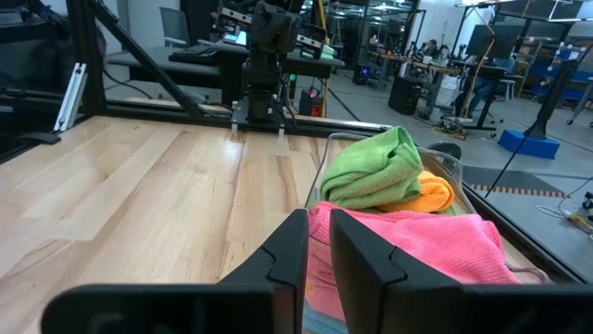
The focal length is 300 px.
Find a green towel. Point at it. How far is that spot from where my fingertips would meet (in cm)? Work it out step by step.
Where the fingertips would meet: at (323, 220), depth ≈ 10.9 cm
Green towel: at (373, 171), depth ≈ 29.3 cm
Forward = object depth − fingertip depth = 29.3 − 10.9 = 18.4 cm
Right of the fingertips ≈ 6.7 cm
Down from the fingertips ≈ -1.6 cm
Total distance = √(forward² + right² + down²) = √(18.4² + 6.7² + (-1.6)²) = 19.6 cm
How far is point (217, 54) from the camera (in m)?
1.028
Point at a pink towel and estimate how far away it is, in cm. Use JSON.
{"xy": [454, 241], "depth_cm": 21.7}
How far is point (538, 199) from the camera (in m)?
2.582
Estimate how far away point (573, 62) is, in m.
3.406
